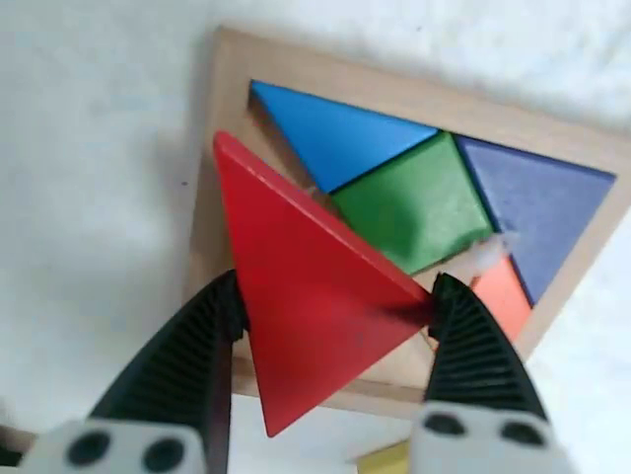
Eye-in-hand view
[request] The blue triangle at 340,137 is how far from the wooden tray at 228,94?
[reply] 3.1 cm
[request] What's the z-distance of the green square at 414,202 from the camera?
[reply] 12.6 cm
[request] the depth at the blue triangle at 340,137?
[reply] 11.7 cm
[request] What's the straight distance from the green square at 414,202 over to the surface at 214,113?
[reply] 6.0 cm
[request] Quick one: depth of the surface at 214,113?
[reply] 11.5 cm
[request] What's the z-distance of the surface at 444,40 from the camera?
[reply] 11.6 cm
[request] Estimate the distance between the camera and the wooden tray at 228,94.
[reply] 11.2 cm
